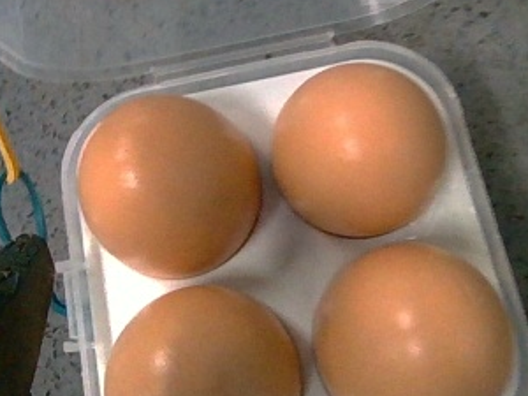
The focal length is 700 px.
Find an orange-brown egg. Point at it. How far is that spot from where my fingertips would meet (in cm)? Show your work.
Where the fingertips would meet: at (321, 259), depth: about 10.0 cm
Orange-brown egg: at (171, 180), depth: about 14.6 cm
Forward = object depth - fingertip depth = 14.6 - 10.0 = 4.6 cm
Right of the fingertips: about -2.8 cm
Down from the fingertips: about -0.6 cm
Total distance = sqrt(forward^2 + right^2 + down^2) = sqrt(4.6^2 + (-2.8)^2 + (-0.6)^2) = 5.4 cm
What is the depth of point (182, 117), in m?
0.153
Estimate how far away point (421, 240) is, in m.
0.161
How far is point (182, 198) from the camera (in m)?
0.146
